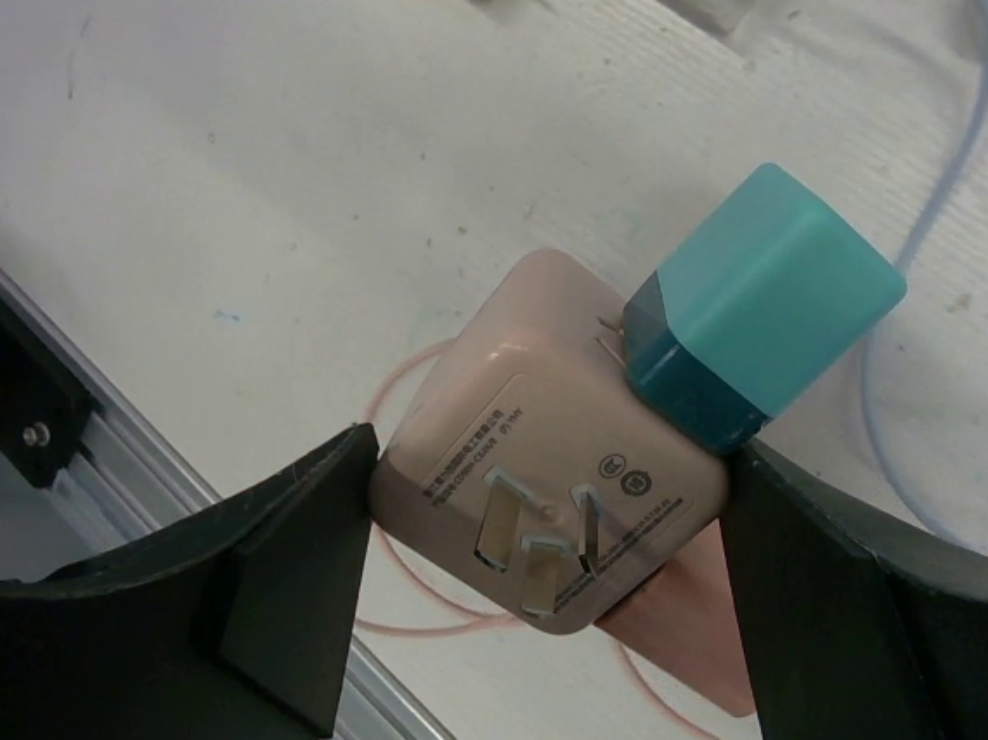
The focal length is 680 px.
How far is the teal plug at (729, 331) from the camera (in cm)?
11.7
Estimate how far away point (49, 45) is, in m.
0.34
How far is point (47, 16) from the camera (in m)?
0.33
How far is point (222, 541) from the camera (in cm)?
8.5
